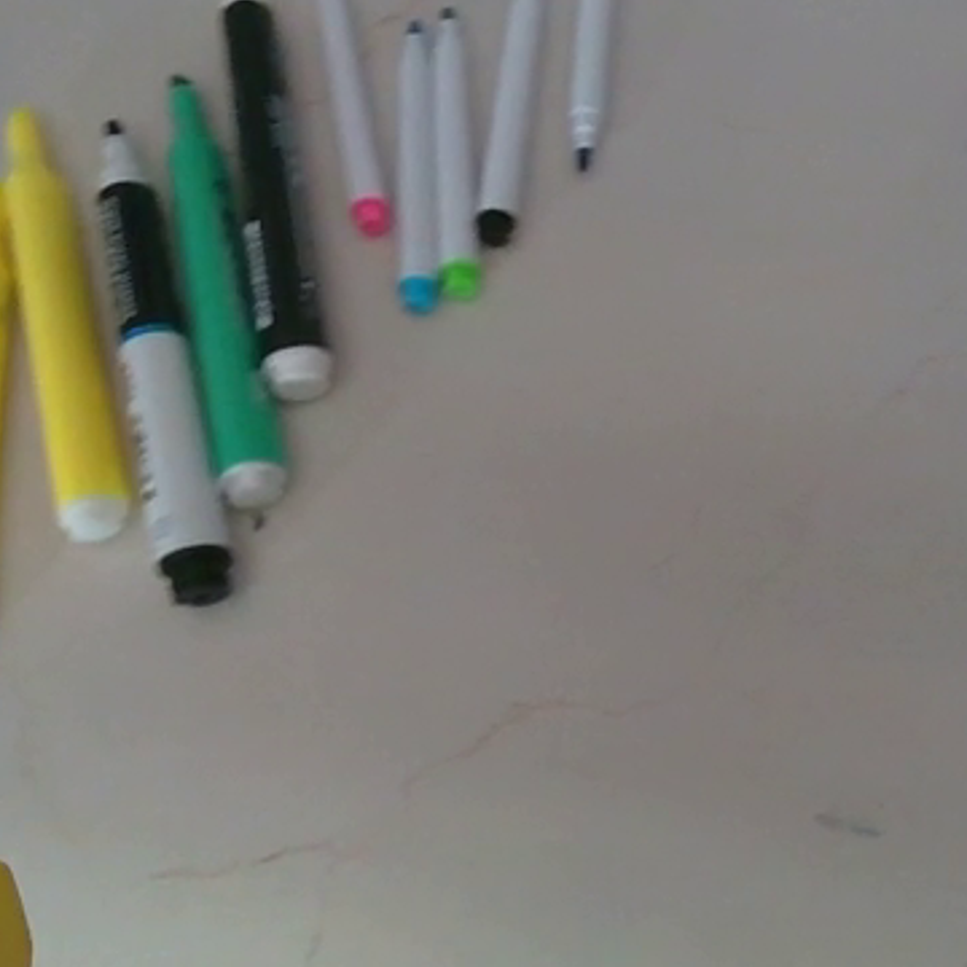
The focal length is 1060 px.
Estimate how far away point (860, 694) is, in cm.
22.6
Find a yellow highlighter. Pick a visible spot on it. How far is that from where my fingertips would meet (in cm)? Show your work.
Where the fingertips would meet: pixel (549, 920), depth ≈ 9.4 cm
Yellow highlighter: pixel (84, 447), depth ≈ 23.7 cm
Ahead = object depth - fingertip depth = 23.7 - 9.4 = 14.3 cm
Right of the fingertips ≈ -10.3 cm
Down from the fingertips ≈ -5.5 cm
Distance = √(ahead² + right² + down²) = √(14.3² + (-10.3)² + (-5.5)²) = 18.5 cm
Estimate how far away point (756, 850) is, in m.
0.217
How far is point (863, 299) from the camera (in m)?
0.256
